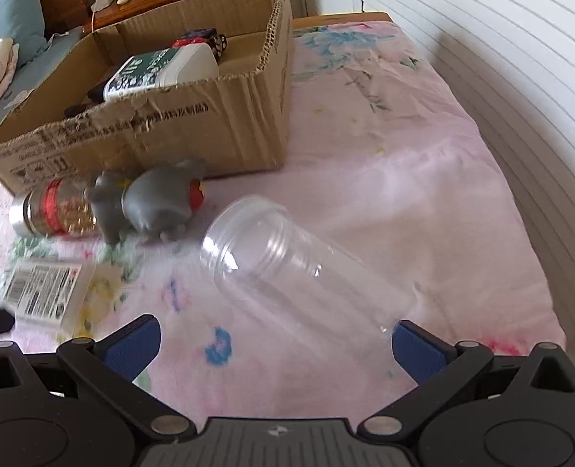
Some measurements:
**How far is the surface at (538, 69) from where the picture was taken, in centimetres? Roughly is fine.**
28 cm.

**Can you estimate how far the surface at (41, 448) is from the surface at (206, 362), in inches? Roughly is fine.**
5 in.

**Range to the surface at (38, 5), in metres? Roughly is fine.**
0.86 m.

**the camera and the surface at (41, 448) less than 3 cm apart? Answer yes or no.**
No.

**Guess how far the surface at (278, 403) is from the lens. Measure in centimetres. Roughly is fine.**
16 cm.

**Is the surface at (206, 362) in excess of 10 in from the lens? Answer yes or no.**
No.

